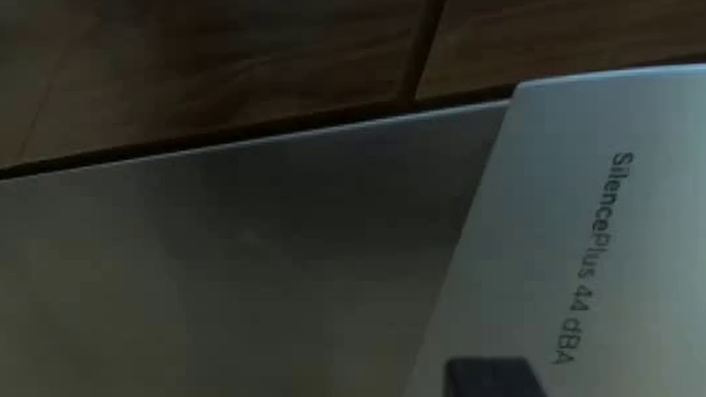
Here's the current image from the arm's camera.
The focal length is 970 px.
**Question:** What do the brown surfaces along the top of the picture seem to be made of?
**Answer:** Wood or wood-effect material

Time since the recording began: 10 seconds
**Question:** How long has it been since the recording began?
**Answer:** 10 seconds

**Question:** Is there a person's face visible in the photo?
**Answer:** No, there is no face visible in the photo.

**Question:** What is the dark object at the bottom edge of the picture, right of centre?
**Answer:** It looks like a dark, blocky gripper finger.

**Question:** farther from camera: the surface at (236, 211) than the surface at (684, 67)?
**Answer:** Yes

**Question:** How far is the surface at (620, 286) from me, looking through this camera?
**Answer:** Roughly 236 mm.

**Question:** Depth reading at the spot seen at (694, 224)?
**Answer:** Looks like 236 mm.

